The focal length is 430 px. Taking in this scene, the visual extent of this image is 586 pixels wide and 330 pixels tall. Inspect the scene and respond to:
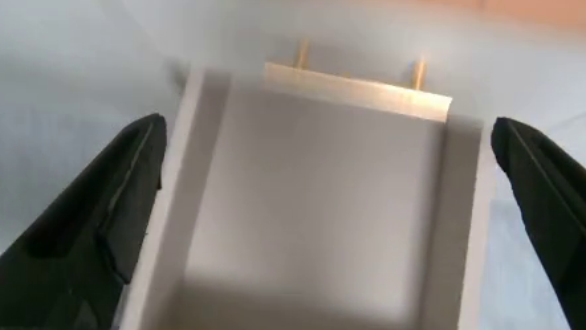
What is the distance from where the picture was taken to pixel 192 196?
564mm

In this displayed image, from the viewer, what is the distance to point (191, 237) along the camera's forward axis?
0.598m

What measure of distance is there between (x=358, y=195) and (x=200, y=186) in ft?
0.699

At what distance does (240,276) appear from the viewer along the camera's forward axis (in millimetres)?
600

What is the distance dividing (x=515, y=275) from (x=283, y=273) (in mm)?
540

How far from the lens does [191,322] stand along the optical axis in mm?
596

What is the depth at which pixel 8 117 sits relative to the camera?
97.1 centimetres

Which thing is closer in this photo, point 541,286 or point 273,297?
point 273,297

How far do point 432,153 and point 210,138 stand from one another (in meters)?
0.298

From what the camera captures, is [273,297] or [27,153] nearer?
[273,297]

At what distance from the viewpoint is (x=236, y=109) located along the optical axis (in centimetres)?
60.3

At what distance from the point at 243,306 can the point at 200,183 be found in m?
0.175

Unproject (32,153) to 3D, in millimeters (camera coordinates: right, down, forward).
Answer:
(-573, -27, 960)

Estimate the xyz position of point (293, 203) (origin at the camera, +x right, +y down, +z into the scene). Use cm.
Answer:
(0.1, 5.2, 60.3)

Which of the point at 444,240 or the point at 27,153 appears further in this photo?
the point at 27,153

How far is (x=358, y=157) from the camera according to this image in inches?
23.29

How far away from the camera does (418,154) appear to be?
58.1 centimetres

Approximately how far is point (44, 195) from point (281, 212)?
24.48 inches

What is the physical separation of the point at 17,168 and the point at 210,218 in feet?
1.980

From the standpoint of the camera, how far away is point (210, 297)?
0.598m

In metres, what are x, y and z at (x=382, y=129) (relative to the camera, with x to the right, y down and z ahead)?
(0.121, -0.049, 0.584)
